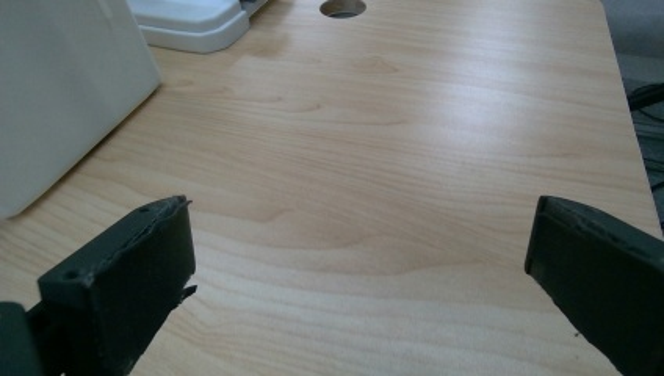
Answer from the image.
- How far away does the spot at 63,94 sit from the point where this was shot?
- 21.0 cm
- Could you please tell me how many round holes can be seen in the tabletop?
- One round hole
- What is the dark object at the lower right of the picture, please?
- A black gripper finger
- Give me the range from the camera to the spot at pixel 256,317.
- 16.3 cm
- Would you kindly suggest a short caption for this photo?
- Gripper over a wooden desk
